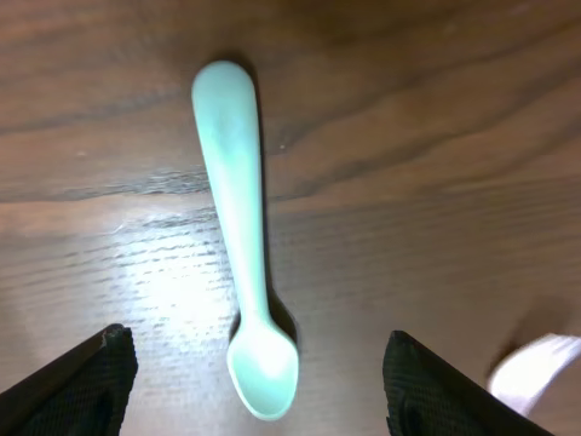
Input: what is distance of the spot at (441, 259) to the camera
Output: 7.0 inches.
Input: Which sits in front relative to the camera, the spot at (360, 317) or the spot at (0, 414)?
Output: The spot at (0, 414).
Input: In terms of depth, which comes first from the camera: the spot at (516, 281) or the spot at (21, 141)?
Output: The spot at (21, 141).
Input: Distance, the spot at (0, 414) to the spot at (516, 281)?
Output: 7.7 inches.
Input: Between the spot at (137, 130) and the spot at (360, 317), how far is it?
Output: 5.0 inches.
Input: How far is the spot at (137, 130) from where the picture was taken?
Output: 5.7 inches.
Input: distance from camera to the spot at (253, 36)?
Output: 5.3 inches.
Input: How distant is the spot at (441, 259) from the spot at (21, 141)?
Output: 7.1 inches.
